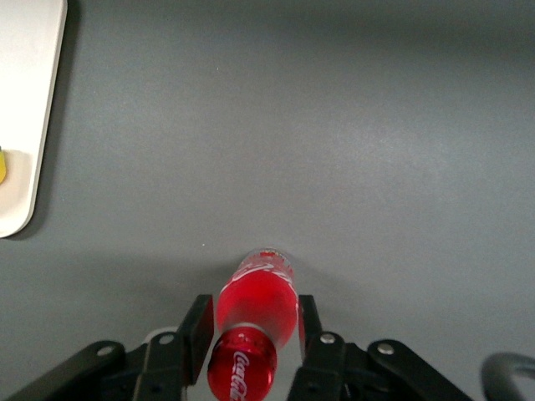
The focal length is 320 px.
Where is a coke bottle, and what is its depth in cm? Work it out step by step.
Location: (259, 301)
Edges: (217, 320), (292, 330)
Size in the image = √((292 - 217)² + (330 - 320)²) = 76 px
Physical size ≈ 4.0 cm
Distance = focal length · physical size / size in the image = 320 · 4.0 / 76 = 16.8 cm
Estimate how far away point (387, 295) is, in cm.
30.6
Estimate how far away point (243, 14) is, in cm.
31.3
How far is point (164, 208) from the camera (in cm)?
31.5
